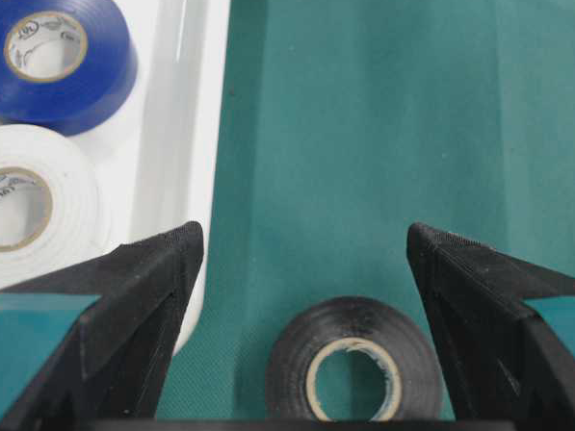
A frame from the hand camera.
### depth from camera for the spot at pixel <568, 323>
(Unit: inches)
3.5

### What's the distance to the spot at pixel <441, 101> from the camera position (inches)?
11.6

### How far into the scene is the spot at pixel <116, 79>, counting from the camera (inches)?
10.7

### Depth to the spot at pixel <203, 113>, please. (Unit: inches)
9.5

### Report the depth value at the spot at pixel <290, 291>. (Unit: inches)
10.4

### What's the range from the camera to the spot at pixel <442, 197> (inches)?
11.0

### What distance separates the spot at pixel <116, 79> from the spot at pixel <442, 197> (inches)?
6.1

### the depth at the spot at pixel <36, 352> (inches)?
3.6

